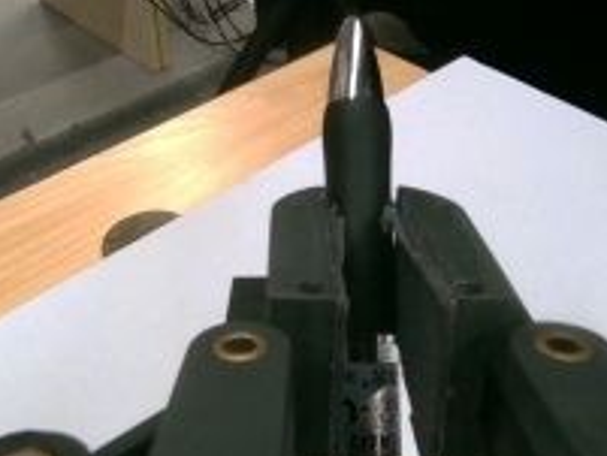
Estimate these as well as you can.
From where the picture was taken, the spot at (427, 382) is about 8 centimeters away.
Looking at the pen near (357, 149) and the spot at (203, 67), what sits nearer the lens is the pen near (357, 149).
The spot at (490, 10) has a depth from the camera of 101 centimeters.
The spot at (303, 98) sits 45 centimeters from the camera.
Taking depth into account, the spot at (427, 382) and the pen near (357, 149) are 3 centimeters apart.
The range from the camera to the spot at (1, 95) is 155 centimeters.
